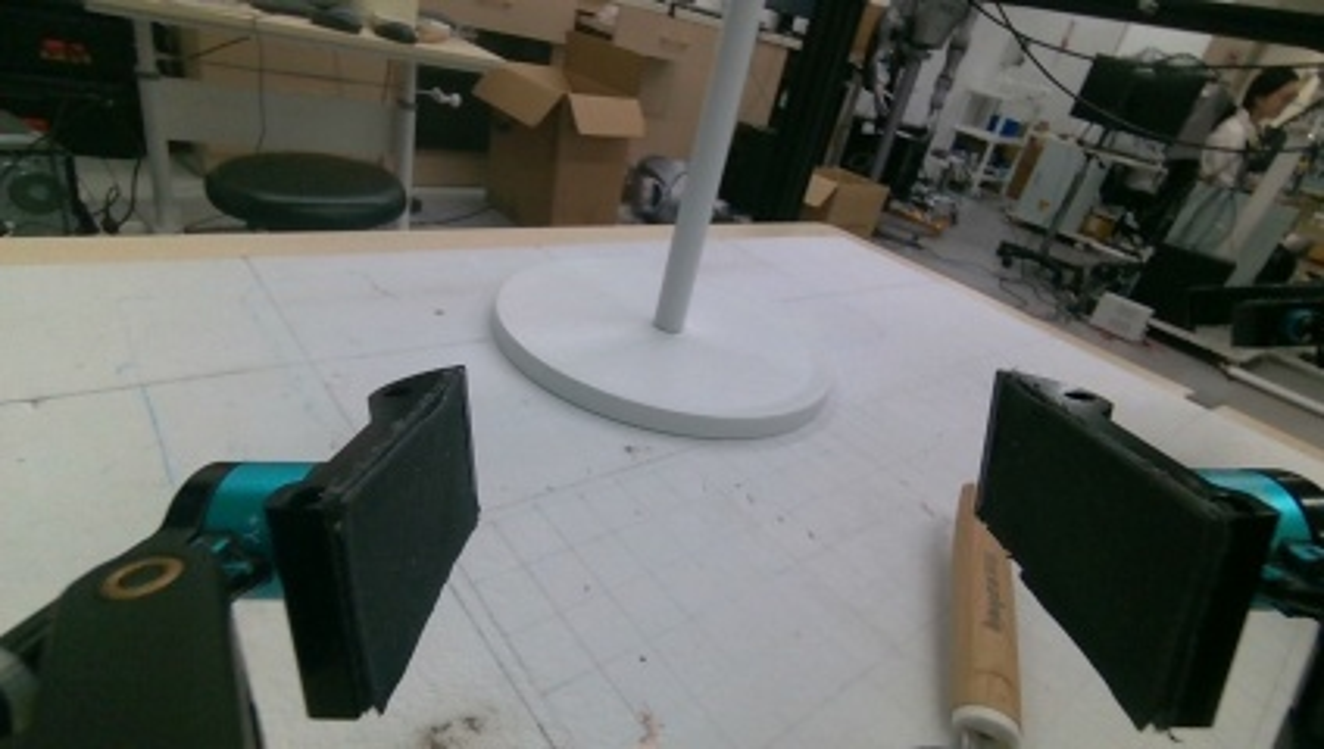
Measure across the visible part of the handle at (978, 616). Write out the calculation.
Physical size ≈ 2.2 cm
Edge pixels: (950, 616), (1016, 616)
Size in the image = 1016 − 950 = 66 px
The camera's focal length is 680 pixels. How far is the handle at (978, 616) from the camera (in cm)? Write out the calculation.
Depth = focal length × physical size ÷ size in the image = 680 × 2.2 ÷ 66 = 22.7 cm
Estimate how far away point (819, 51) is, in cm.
147.6
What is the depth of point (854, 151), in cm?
363.8
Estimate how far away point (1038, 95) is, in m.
4.141
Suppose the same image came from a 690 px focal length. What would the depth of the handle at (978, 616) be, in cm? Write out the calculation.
Depth = focal length × physical size ÷ size in the image = 690 × 2.2 ÷ 66 = 23.0 cm
